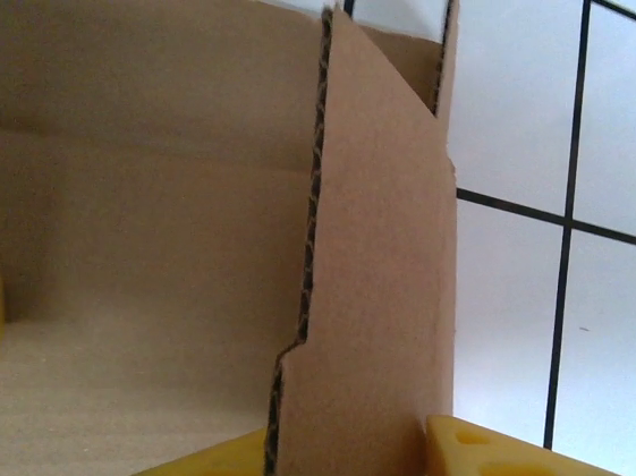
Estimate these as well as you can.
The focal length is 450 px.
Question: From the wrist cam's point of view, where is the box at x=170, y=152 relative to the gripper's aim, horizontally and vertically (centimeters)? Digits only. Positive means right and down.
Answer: [-5.9, -4.6]

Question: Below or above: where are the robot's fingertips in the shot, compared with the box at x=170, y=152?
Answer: below

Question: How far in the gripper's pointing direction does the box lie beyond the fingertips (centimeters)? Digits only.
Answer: 6.9

